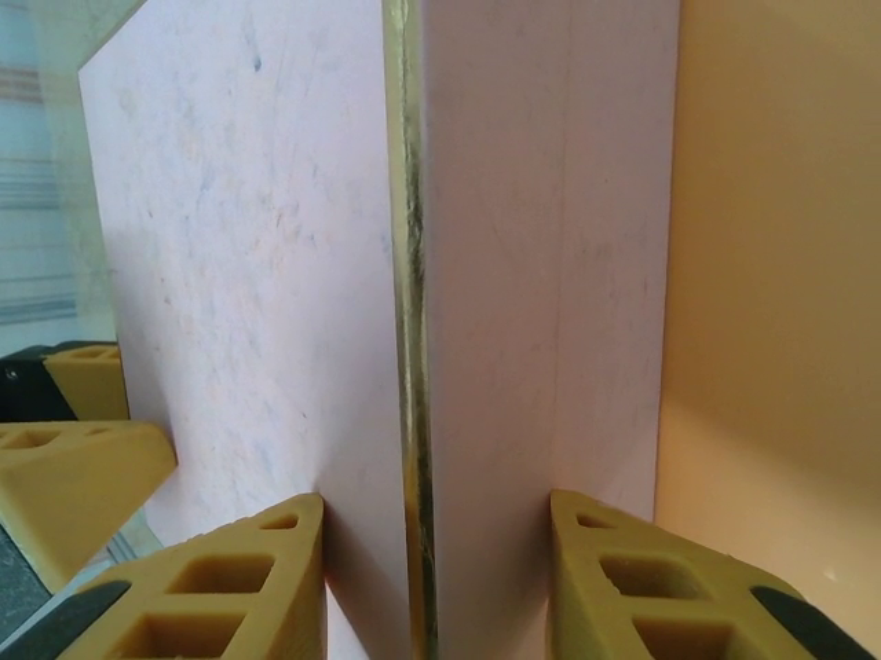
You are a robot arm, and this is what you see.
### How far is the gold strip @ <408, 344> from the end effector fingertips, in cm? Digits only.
4.3

